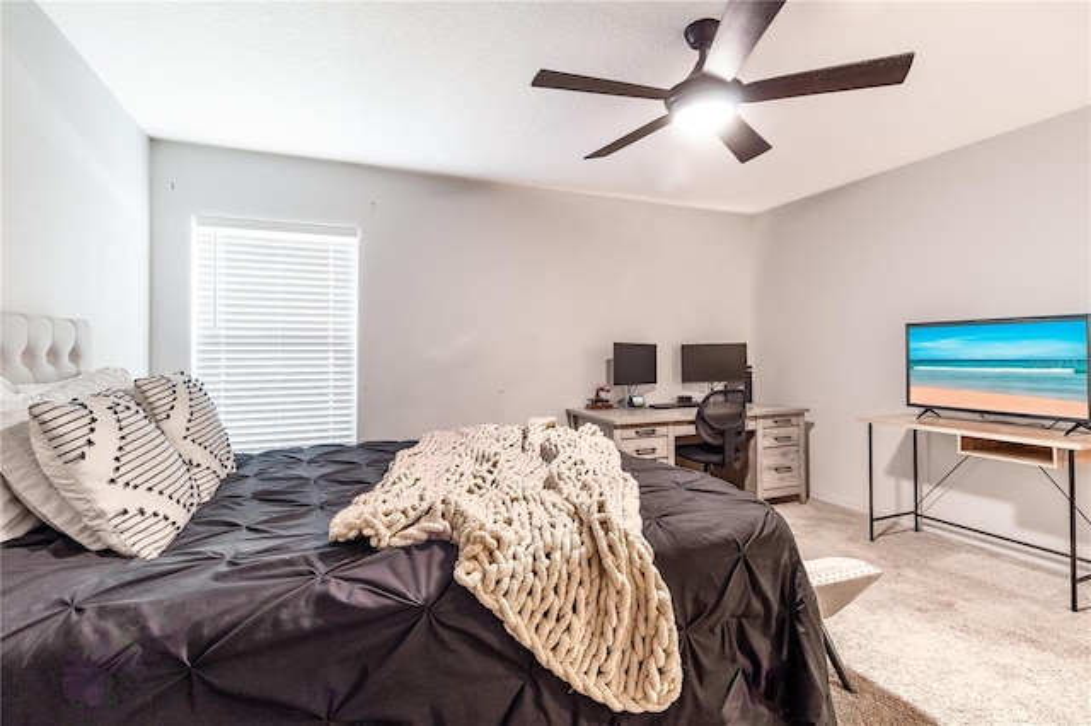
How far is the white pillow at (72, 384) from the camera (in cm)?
161.5
